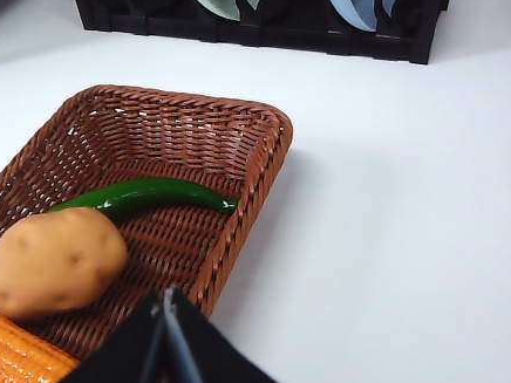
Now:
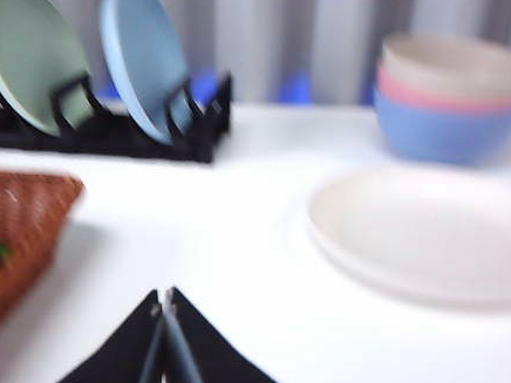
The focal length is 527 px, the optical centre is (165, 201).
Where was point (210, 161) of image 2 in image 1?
[428, 58]
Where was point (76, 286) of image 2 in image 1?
[282, 231]
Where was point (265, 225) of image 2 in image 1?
[504, 159]
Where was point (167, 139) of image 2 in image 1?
[371, 27]
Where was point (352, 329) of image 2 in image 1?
out of view
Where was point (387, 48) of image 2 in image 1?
out of view
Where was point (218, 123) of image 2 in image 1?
[439, 1]
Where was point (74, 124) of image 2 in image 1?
[256, 5]
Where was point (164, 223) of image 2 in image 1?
[374, 149]
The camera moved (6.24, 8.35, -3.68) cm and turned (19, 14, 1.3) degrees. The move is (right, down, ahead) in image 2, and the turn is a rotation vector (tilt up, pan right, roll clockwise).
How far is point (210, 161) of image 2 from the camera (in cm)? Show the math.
Match in image 1: (428, 58)
Lens distortion: small
Corrected for the turn = (428, 58) rotated by (-19, -14, -1.3) degrees = (275, 237)
Parallax in y = 237 - 161 = 76 px
Pixels from centre = 237 - 201 = 36 px
Depth = (focal length · move down - pixels from centre · move ahead) / parallax = (527 · 8.35 - 36 · (-3.68)) / 76 = (4400.45 - (-132.48)) / 76 = 4532.93 / 76 = 59.6 cm
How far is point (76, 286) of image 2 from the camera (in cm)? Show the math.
Match in image 1: (282, 231)
Lens distortion: small
Corrected for the turn = (282, 231) rotated by (-19, -14, -1.3) degrees = (157, 413)
Parallax in y = 413 - 286 = 127 px
Pixels from centre = 413 - 201 = 212 px
Depth = (focal length · move down - pixels from centre · move ahead) / parallax = (527 · 8.35 - 212 · (-3.68)) / 127 = (4400.45 - (-780.16)) / 127 = 5180.61 / 127 = 40.8 cm
